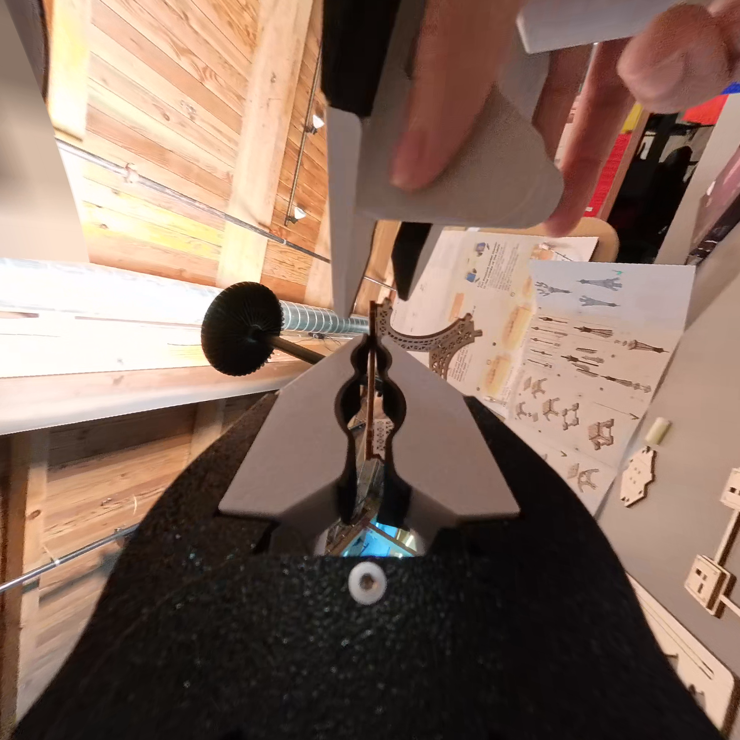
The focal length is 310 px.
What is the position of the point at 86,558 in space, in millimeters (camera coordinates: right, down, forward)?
(-2375, 1580, 2601)

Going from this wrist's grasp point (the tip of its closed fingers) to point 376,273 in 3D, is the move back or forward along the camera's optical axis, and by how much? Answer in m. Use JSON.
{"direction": "forward", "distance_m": 4.645}

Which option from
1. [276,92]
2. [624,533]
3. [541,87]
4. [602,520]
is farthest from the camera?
[276,92]

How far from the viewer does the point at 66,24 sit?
142.1cm

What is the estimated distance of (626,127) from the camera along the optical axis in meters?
1.465

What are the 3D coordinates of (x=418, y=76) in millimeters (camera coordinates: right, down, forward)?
(12, -73, 77)

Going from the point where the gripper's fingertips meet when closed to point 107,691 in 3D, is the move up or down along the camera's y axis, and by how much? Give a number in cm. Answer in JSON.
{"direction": "down", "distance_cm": 5.5}

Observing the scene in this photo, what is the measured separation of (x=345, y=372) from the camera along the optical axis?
107 mm

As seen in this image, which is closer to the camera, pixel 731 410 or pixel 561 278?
pixel 731 410

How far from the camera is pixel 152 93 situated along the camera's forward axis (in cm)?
198.1

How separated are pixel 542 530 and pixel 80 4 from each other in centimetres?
259.0

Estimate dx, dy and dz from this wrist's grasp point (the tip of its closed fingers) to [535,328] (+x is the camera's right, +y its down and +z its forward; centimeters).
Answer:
(24.5, -4.7, 30.6)

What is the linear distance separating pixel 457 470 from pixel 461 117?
0.085m

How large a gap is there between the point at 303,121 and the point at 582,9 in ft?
12.674

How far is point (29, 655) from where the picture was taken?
7.271ft

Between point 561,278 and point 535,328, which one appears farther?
point 535,328

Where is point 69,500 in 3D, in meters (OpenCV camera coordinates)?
(-2.275, 0.987, 2.348)

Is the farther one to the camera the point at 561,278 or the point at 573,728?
the point at 561,278

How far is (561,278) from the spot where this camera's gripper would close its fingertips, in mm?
357

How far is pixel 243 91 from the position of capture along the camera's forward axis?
2.466m

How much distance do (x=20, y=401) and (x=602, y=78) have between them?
2.185 meters

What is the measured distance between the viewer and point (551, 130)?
114mm

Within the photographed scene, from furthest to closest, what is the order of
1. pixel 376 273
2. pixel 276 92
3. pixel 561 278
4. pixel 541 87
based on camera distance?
1. pixel 376 273
2. pixel 276 92
3. pixel 561 278
4. pixel 541 87

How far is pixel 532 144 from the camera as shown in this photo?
7.5 centimetres

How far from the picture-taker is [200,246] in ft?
8.493

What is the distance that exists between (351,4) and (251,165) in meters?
3.086

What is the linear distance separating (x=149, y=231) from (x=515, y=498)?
2888 mm
